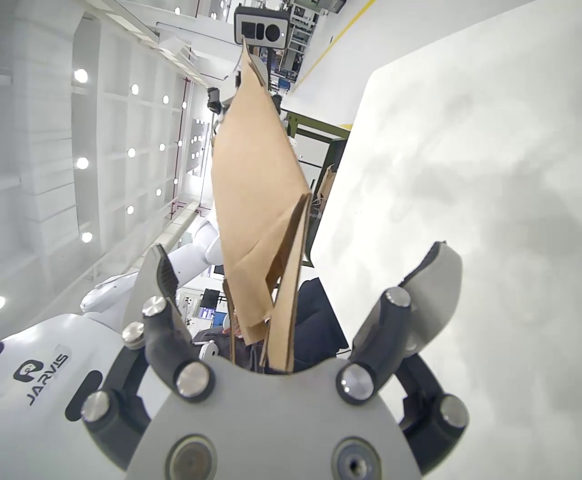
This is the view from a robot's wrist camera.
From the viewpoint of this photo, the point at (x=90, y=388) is 0.28 m away.
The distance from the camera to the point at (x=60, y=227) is 3.82 m.
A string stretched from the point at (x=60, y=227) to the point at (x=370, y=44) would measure 5.67 m.
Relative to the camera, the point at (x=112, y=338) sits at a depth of 0.36 m.
